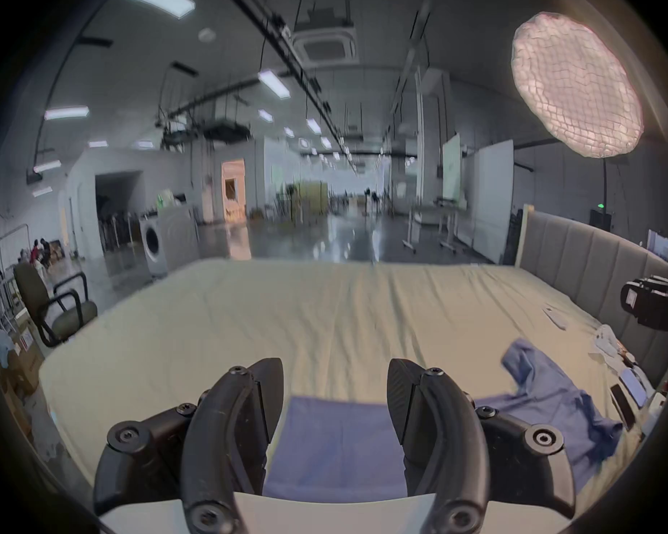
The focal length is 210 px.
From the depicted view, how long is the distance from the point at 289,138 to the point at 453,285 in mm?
8093

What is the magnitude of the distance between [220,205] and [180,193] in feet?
5.417

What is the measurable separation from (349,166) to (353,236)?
12.732 ft

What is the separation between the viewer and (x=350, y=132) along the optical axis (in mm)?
6634

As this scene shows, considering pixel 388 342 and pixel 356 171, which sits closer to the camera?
pixel 388 342

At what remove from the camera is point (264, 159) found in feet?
20.195

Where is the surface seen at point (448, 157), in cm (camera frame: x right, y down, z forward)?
(240.7, -233.9, 354.4)

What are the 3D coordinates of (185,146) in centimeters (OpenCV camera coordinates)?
(-539.8, -441.7, 541.3)

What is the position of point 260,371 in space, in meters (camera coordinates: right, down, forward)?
(-0.033, 0.046, 0.080)

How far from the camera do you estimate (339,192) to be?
23.120 ft

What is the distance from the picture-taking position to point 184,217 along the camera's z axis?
2.080m

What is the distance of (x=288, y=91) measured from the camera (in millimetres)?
3623

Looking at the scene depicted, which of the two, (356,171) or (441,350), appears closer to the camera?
(441,350)

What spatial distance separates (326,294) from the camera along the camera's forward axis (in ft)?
2.305

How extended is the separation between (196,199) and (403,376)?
8096 mm

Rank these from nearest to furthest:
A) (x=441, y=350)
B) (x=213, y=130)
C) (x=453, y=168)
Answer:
(x=441, y=350), (x=453, y=168), (x=213, y=130)

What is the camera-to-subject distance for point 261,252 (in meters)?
3.235

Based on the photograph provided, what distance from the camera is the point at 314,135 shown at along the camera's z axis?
665.9 cm

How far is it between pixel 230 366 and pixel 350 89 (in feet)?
25.871

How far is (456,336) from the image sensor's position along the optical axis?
45.7 centimetres

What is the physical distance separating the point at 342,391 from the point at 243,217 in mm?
7493

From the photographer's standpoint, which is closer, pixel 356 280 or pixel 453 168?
pixel 356 280

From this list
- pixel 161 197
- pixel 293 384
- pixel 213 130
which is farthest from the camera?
pixel 213 130
